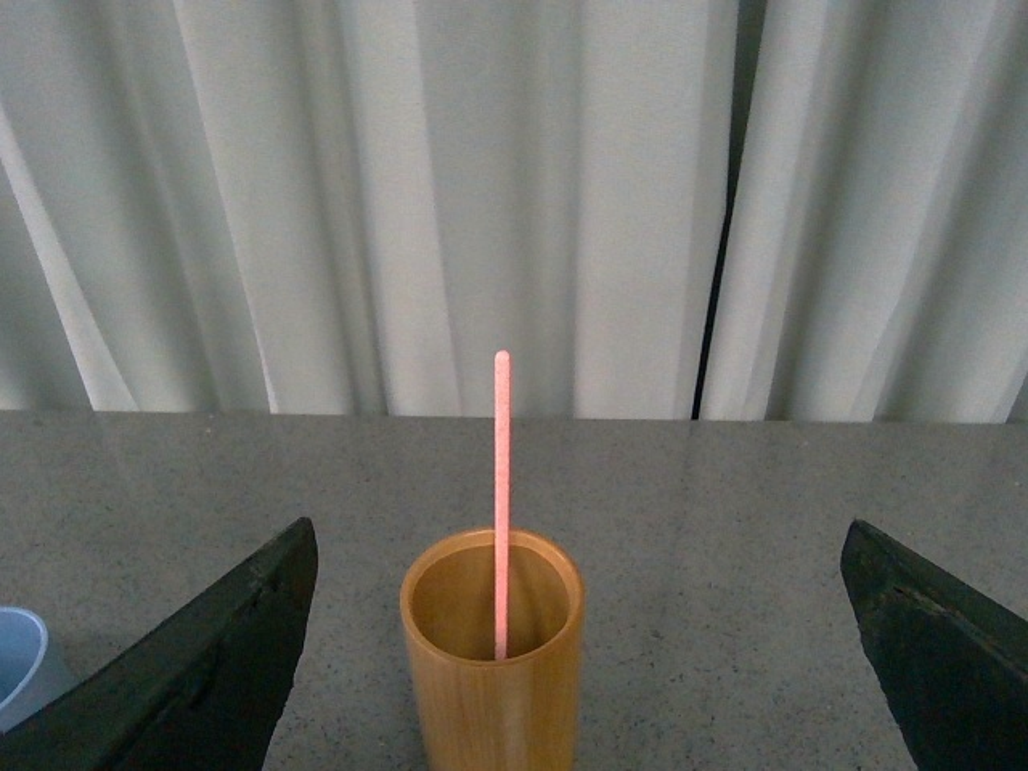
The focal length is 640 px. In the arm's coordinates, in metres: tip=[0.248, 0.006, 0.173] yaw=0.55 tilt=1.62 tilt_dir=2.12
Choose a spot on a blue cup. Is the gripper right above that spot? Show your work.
Blue cup: at (34, 673)
Going straight down, the gripper lands: below the image
Gap right in the image ≈ -0.228 m
Gap up in the image ≈ 0.115 m
Image right, in the arm's axes = (cos(yaw), sin(yaw)) = (cos(0.55), sin(0.55)) = (0.853, 0.523)
Image up, in the arm's axes = (-sin(yaw), cos(yaw)) = (-0.523, 0.853)
Move = gap right * image right + gap up * image up = -0.228 * (0.853, 0.523) + 0.115 * (-0.523, 0.853) = (-0.255, -0.021) m
New position = tip + move = (0.248, 0.006) + (-0.255, -0.021) = (-0.007, -0.015) m
Length of the move = sqrt((-0.255)^2 + (-0.021)^2) = 0.256 m
Lined up (within 0.02 m)? 0.256 >= 0.02, so no
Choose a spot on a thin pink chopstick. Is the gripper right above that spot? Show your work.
Thin pink chopstick: at (501, 357)
Going straight down, the gripper lands: below the image
Gap right in the image ≈ -0.016 m
Gap up in the image ≈ 0.192 m
Image right, in the arm's axes = (cos(yaw), sin(yaw)) = (cos(0.55), sin(0.55)) = (0.853, 0.523)
Image up, in the arm's axes = (-sin(yaw), cos(yaw)) = (-0.523, 0.853)
Move = gap right * image right + gap up * image up = -0.016 * (0.853, 0.523) + 0.192 * (-0.523, 0.853) = (-0.114, 0.155) m
New position = tip + move = (0.248, 0.006) + (-0.114, 0.155) = (0.134, 0.161) m
Length of the move = sqrt((-0.114)^2 + 0.155^2) = 0.192 m
Lined up (within 0.02 m)? 0.192 >= 0.02, so no
